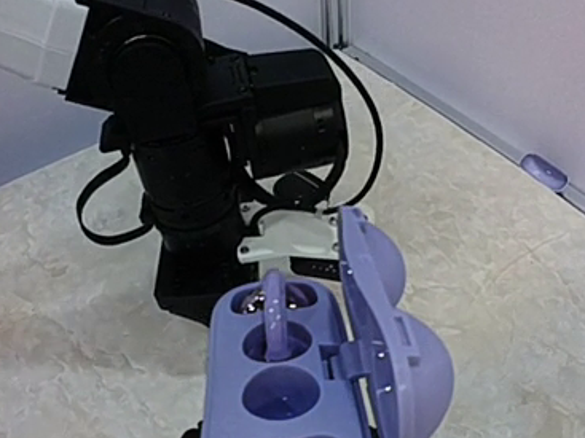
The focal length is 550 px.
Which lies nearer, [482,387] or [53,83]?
[53,83]

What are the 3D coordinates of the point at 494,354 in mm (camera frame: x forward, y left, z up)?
(408, -162, -110)

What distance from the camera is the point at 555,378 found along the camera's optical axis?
0.385m

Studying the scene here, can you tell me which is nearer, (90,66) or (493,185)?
(90,66)

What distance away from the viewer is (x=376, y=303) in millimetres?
85

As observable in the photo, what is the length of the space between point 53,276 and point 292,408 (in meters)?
0.461

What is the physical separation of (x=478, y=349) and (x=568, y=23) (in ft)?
1.058

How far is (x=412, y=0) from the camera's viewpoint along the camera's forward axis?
0.639m

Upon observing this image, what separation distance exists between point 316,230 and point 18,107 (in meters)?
0.441

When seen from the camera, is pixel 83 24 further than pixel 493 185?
No

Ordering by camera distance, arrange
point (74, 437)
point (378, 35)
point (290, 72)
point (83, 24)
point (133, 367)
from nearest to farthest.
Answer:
point (83, 24)
point (290, 72)
point (74, 437)
point (133, 367)
point (378, 35)

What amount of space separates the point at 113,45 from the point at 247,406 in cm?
19.8

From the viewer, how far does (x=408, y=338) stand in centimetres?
7.8

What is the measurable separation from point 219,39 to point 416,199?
36.3cm

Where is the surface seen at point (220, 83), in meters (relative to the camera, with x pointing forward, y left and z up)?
(0.287, 0.039, 0.073)

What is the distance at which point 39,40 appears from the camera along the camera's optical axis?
225 millimetres

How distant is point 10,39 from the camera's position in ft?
0.728

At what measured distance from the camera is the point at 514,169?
55.8 cm

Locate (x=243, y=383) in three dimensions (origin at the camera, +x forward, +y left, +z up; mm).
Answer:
(89, 8, -28)

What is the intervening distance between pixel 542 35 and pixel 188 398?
1.566 ft

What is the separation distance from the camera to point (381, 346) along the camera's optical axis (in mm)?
78

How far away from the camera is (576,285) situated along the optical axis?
17.54 inches

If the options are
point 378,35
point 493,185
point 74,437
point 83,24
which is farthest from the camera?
point 378,35
